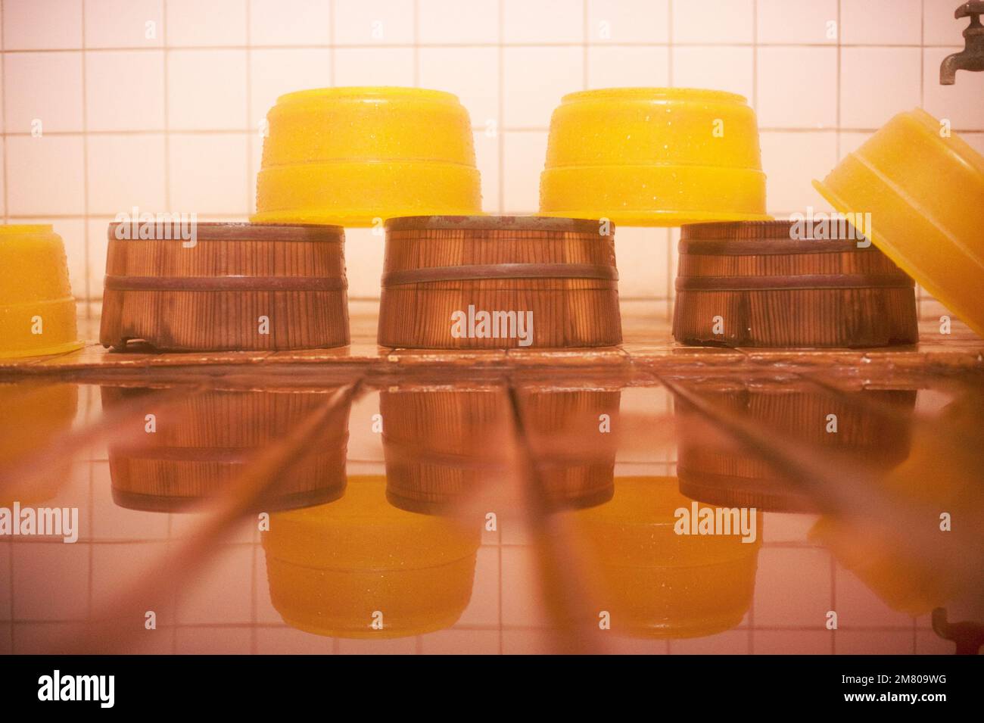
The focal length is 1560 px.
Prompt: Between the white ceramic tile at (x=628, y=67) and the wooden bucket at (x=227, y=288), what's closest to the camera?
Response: The wooden bucket.

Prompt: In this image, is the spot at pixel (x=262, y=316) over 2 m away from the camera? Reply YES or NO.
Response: NO.

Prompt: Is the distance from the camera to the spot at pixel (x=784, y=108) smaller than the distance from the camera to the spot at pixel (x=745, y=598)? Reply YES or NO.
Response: NO.

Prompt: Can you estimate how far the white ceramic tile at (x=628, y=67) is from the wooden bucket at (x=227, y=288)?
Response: 0.68 m.

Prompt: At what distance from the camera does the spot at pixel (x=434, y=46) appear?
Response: 1.91 m.

